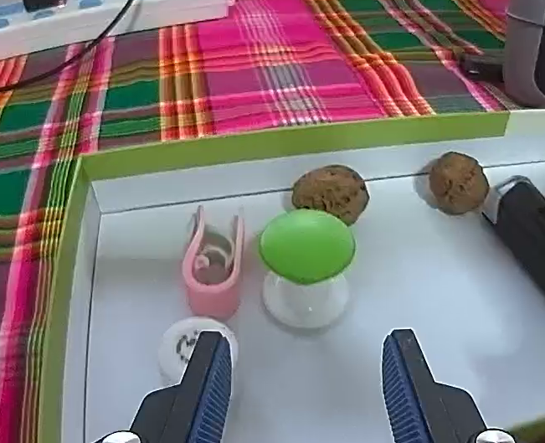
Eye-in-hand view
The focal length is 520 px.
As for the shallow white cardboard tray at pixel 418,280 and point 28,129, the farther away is point 28,129.
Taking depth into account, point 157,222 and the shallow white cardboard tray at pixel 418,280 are 115 millimetres apart.
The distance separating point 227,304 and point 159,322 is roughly 28 millimetres.
